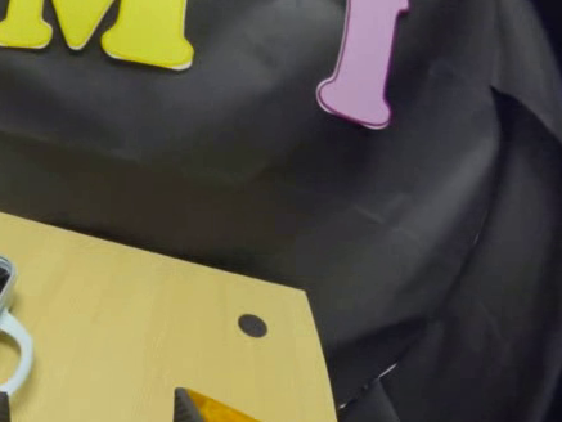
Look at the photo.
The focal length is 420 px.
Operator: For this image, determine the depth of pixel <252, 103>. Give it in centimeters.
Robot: about 61.9 cm
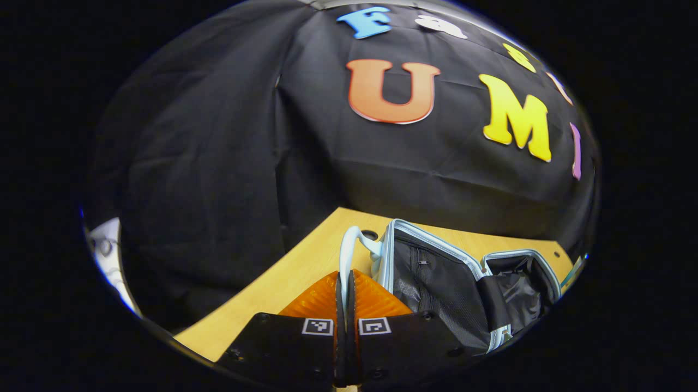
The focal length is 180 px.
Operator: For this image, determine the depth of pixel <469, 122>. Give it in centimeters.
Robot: about 37.5 cm
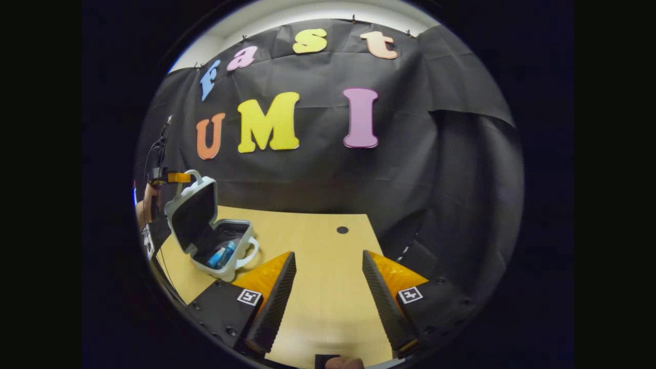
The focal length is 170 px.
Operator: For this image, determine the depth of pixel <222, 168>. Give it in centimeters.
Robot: about 77.7 cm
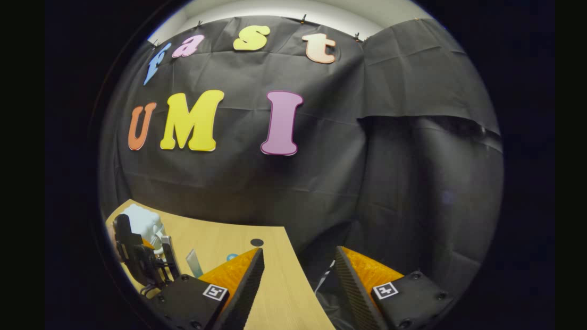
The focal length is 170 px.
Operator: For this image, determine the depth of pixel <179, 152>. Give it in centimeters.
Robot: about 65.6 cm
